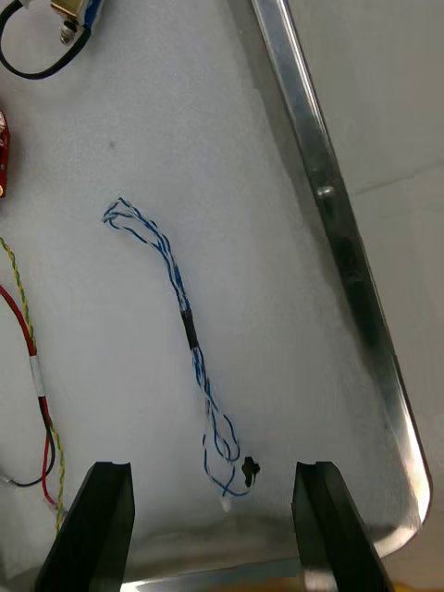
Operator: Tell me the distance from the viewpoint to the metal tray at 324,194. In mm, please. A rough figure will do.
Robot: Approx. 145 millimeters.
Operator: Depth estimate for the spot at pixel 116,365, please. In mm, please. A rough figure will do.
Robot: Approx. 196 millimeters.
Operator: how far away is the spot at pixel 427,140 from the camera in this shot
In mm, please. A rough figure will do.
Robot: Approx. 158 millimeters.
